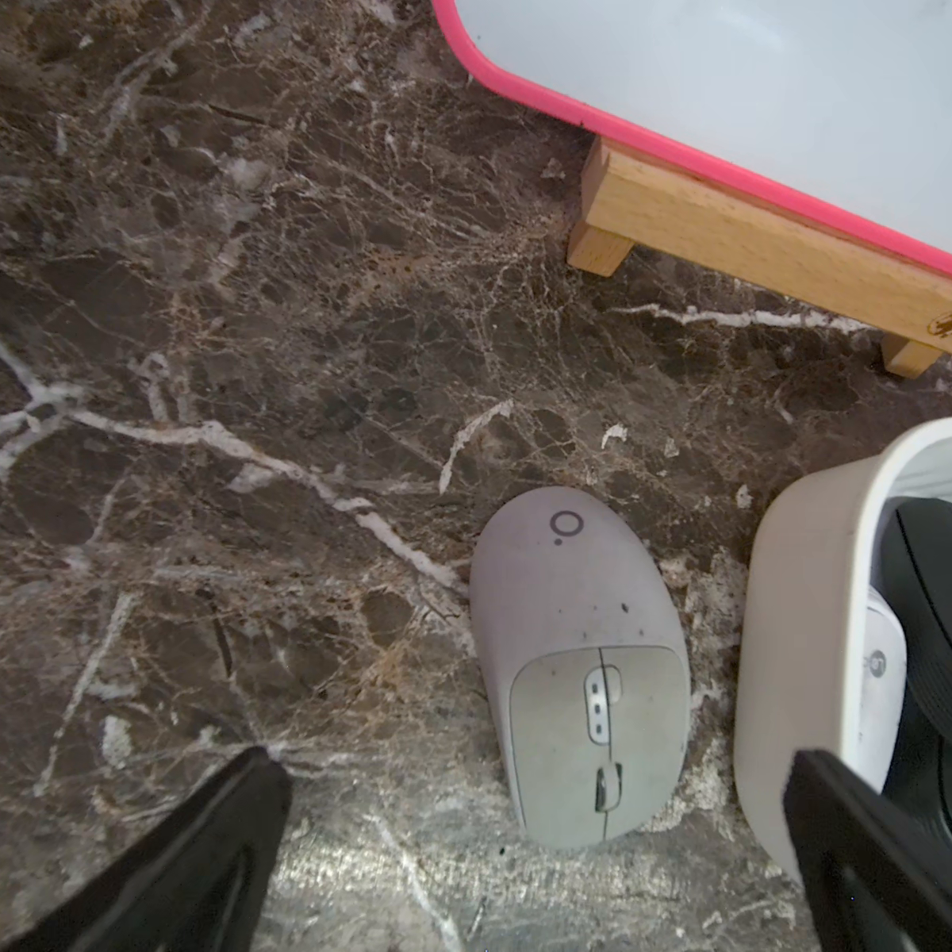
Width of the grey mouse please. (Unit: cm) 6.2 cm
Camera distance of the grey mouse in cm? 15.4 cm
